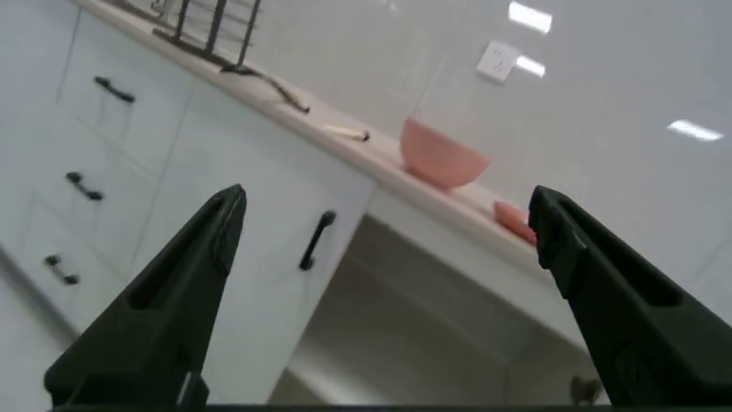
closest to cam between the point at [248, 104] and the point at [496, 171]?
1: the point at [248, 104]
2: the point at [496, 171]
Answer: 1
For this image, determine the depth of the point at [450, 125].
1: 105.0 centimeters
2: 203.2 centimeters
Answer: 1
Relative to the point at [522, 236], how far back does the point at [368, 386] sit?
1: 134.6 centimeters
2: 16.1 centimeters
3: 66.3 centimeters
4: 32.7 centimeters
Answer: 2
